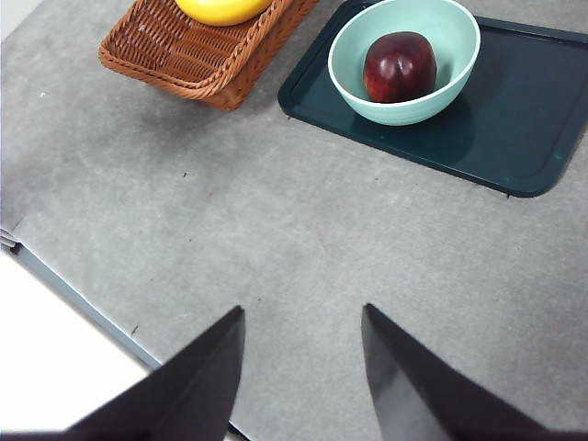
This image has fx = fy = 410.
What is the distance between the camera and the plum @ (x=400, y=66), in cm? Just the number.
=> 33.0
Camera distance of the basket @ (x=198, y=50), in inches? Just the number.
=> 19.4
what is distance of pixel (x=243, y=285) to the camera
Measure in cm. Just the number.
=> 35.4
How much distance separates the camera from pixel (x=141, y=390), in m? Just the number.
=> 0.078
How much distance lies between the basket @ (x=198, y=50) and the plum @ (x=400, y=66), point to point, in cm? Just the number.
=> 26.9
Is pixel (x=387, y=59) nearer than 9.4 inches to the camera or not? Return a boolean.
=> false
